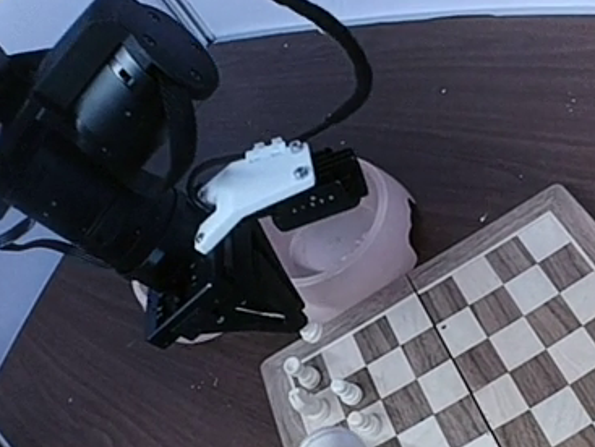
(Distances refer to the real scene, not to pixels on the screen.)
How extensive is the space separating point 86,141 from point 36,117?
2.8 cm

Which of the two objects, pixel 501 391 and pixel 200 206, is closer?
pixel 200 206

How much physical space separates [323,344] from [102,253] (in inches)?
8.18

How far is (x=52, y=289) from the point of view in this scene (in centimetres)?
73.9

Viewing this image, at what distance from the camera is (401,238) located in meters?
0.446

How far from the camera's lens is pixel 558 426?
300mm

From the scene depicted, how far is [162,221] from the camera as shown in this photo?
0.943 feet

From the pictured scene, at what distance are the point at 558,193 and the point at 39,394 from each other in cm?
62.3

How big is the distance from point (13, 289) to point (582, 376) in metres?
0.782

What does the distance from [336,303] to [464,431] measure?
0.501ft

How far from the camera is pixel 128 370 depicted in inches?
22.16

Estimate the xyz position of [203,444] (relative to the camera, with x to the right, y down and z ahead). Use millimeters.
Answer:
(-87, 196, 460)

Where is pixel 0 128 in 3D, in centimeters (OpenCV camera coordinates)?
(-14.0, -4.4, 23.2)

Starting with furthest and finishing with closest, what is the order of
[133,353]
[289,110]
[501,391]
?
1. [289,110]
2. [133,353]
3. [501,391]

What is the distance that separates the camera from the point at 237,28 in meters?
0.904

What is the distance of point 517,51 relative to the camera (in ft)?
1.781

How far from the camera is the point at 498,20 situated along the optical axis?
587mm

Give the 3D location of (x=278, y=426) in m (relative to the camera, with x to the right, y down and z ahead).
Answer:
(-0.017, 0.156, 0.406)

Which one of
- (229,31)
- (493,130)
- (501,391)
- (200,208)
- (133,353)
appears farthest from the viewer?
(229,31)

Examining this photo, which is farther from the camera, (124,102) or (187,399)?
(187,399)

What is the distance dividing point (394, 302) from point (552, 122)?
228 mm

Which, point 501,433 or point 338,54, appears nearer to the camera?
point 501,433

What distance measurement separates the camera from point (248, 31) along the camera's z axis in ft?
2.925
